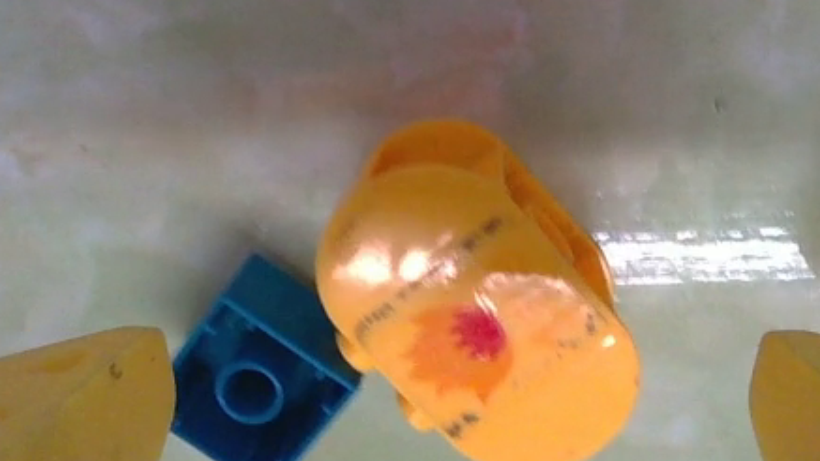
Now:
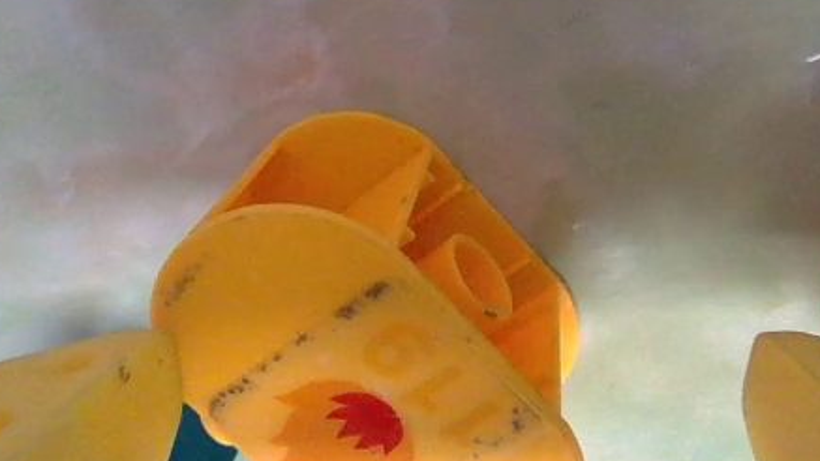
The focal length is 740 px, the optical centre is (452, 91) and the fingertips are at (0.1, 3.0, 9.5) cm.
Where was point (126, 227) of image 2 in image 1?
[316, 150]
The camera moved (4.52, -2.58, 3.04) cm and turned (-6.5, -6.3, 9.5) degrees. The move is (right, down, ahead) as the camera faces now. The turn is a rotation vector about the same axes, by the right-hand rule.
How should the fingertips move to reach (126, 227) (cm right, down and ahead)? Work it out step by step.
Match in image 1: (316, 150)
Lens distortion: small
Corrected for the turn = (316, 150) rotated by (6.5, 6.3, -9.5) degrees = (403, 81)
Shift in x = 403 − 126 = 277 px
Pixels from centre = 403 − 452 = -49 px
Depth = (focal length × move right − pixels from centre × move ahead) / shift = (740 × 4.52 − (-49) × 3.04) / 277 = (3344.8 − (-148.96)) / 277 = 3493.76 / 277 = 12.6 cm
Right of the camera = (x − centre x) × depth / focal length = (126 − 452) × 12.6 / 740 = -5.6 cm
Down from the camera = (y − centre y) × depth / focal length = (227 − 91) × 12.6 / 740 = 2.3 cm
Offset = (right, down, depth) − fingertips = (-5.6, 2.3, 12.6) − (0.1, 3.0, 9.5) = (-5.7, -0.7, 3.1) cm
If I closed now, would that point be between the fingertips? no
